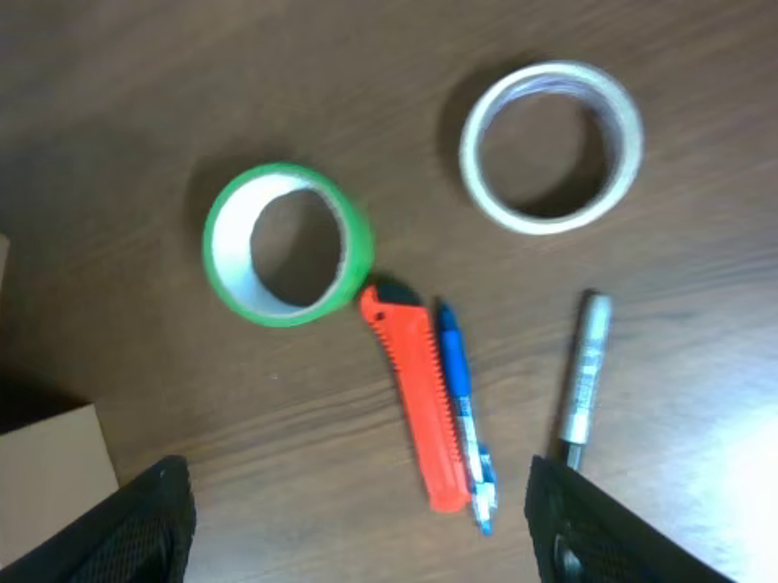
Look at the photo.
- range to the blue pen seen at (453,350) from gripper tips: 22.6 centimetres
- the white tape roll seen at (568,78) camera distance: 28.6 centimetres
- the white tape roll seen at (568,78) vertical alignment error from the gripper's centerline, hand camera: 5.8 centimetres up
- claw alignment to the green tape roll seen at (273,180): 5.3 centimetres left, 0.4 centimetres up
- L/R offset from the fingertips to the white tape roll seen at (568,78): 11.0 centimetres right
- the orange cutter seen at (394,313) side relative to gripper (left/right): right
